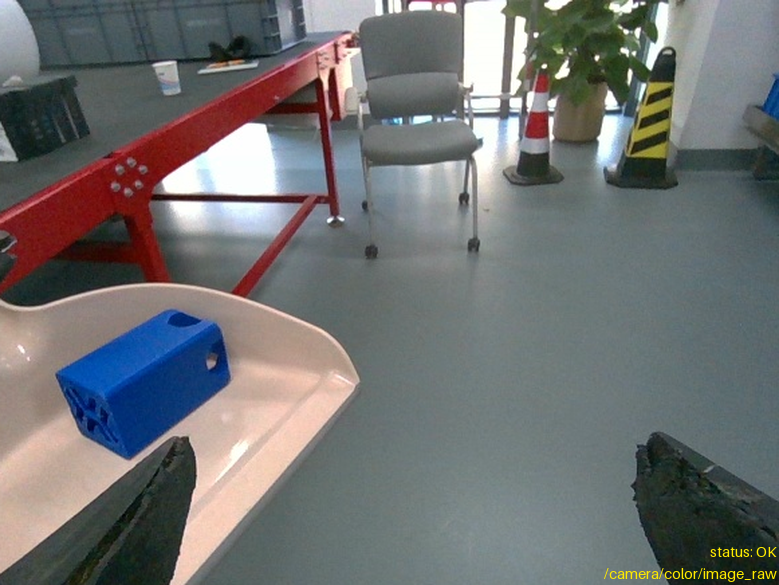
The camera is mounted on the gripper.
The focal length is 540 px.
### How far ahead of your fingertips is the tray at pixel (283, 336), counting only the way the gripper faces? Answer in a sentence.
The along-axis distance from the fingertips to the tray at pixel (283, 336) works out to 21.3 cm.

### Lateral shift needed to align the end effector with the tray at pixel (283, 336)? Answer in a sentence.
Taken left-right from the claw, the tray at pixel (283, 336) is located 5.9 cm to the left.

